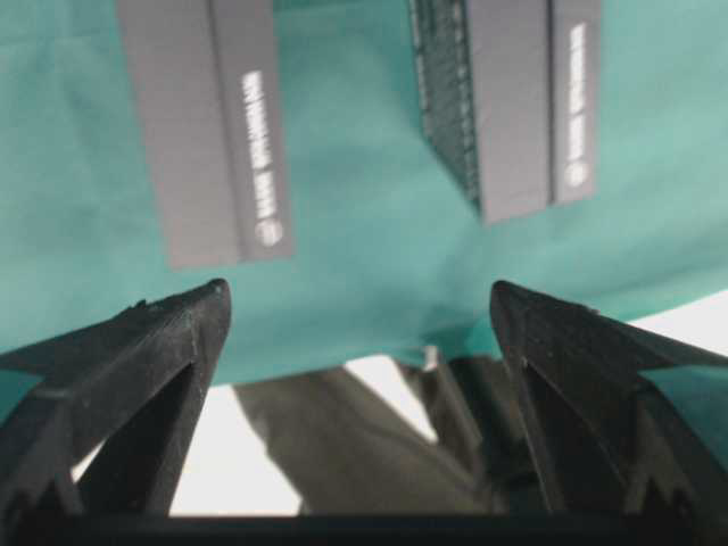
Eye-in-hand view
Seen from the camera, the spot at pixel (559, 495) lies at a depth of 12.5 cm.
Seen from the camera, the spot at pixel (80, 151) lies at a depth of 35.8 cm.
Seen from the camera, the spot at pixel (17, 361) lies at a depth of 10.8 cm.
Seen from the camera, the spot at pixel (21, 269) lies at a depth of 38.7 cm.
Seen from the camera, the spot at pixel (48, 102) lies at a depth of 34.1 cm.
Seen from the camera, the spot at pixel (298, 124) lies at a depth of 37.7 cm.
